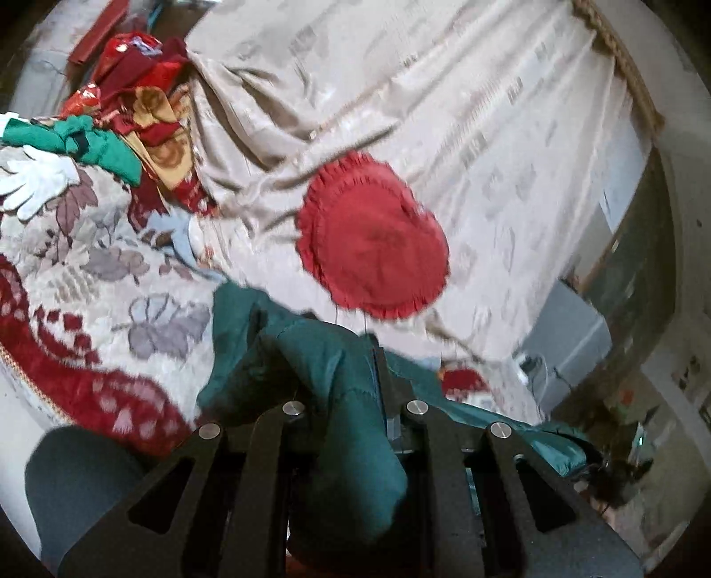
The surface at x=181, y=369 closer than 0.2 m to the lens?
No
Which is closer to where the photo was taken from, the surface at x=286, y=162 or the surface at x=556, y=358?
The surface at x=286, y=162
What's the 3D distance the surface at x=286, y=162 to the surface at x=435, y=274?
About 0.494 m
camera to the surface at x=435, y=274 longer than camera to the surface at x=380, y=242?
Yes
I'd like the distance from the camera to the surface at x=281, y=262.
About 0.624 m
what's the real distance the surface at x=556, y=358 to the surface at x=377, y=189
About 1.228 m
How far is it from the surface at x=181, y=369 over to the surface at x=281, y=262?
About 0.390 m
